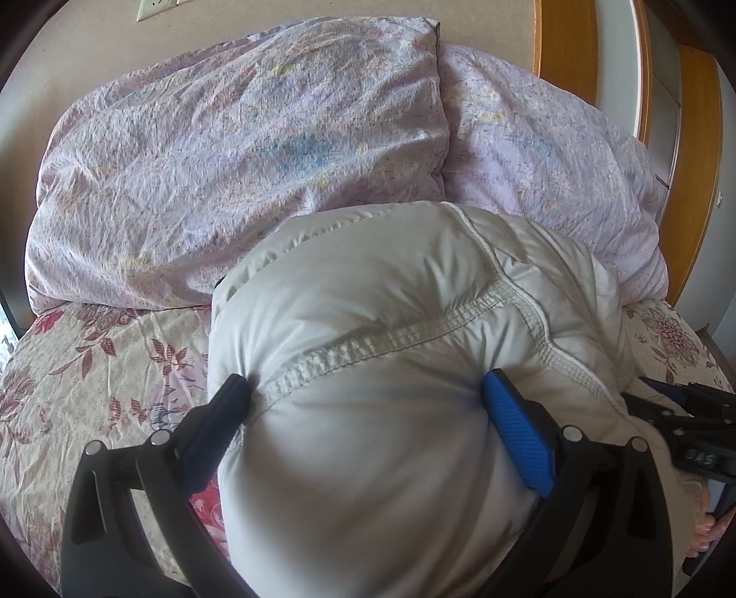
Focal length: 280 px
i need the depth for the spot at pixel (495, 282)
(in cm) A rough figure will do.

roughly 13 cm

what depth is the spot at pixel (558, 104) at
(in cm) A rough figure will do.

roughly 25 cm

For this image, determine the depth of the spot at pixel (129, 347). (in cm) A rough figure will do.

roughly 20 cm

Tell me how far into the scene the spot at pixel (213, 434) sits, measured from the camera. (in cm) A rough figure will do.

roughly 7 cm

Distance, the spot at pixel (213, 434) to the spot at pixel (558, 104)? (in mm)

roughly 475 mm

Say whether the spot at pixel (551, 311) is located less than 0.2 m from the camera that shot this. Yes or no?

yes

